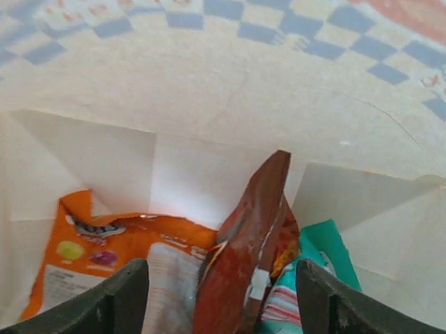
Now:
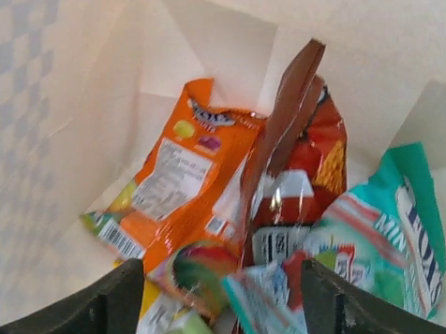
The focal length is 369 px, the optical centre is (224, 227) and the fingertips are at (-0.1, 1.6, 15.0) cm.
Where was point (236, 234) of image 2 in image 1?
out of view
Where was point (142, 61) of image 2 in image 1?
[5, 187]
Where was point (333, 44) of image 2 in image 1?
[215, 144]
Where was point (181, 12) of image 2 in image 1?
[42, 131]
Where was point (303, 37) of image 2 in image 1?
[184, 141]
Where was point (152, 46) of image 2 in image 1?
[13, 169]
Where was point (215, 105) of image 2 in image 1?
[99, 215]
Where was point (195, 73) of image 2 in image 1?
[69, 187]
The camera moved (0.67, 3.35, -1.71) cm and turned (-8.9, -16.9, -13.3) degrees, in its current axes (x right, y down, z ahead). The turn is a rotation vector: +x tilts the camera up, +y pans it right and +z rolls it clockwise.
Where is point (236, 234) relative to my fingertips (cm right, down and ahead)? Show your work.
Match in image 1: out of view, so can't triangulate
Depth ≈ 24.5 cm
Right of the camera = (x − centre x) × depth / focal length = (236 − 224) × 24.5 / 369 = 0.8 cm
Down from the camera = (y − centre y) × depth / focal length = (234 − 227) × 24.5 / 369 = 0.5 cm
Offset = (right, down, depth) − fingertips = (0.8, 0.5, 24.5) − (-0.1, 1.6, 15.0) = (0.9, -1.1, 9.5) cm
Between the fingers? no
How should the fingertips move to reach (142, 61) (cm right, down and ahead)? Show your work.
Match in image 1: (5, 187)
Lens distortion: small
Corrected for the turn = (5, 187) rotated by (8.9, 16.9, 13.3) degrees = (147, 101)
Shift in y = 101 − 61 = 40 px
Pixels from centre = 101 − 227 = -126 px
Depth = (focal length × move down − pixels from centre × move ahead) / shift = (369 × 3.35 − (-126) × (-1.71)) / 40 = (1236.15 − 215.46) / 40 = 1020.69 / 40 = 25.5 cm
Right of the camera = (x − centre x) × depth / focal length = (142 − 224) × 25.5 / 369 = -5.7 cm
Down from the camera = (y − centre y) × depth / focal length = (61 − 227) × 25.5 / 369 = -11.5 cm
Offset = (right, down, depth) − fingertips = (-5.7, -11.5, 25.5) − (-0.1, 1.6, 15.0) = (-5.6, -13.1, 10.5) cm
Between the fingers? no
